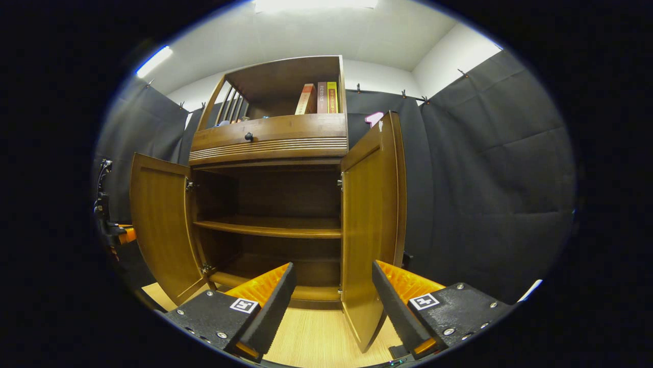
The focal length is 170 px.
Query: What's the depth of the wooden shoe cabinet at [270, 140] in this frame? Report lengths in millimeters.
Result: 464
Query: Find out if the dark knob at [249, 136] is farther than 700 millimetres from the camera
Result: no
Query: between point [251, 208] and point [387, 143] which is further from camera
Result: point [251, 208]
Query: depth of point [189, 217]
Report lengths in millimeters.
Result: 444
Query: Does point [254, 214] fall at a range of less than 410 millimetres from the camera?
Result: no
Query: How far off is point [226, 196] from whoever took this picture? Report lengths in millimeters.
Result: 728
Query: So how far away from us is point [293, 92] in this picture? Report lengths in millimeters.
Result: 840
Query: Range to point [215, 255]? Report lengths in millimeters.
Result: 561
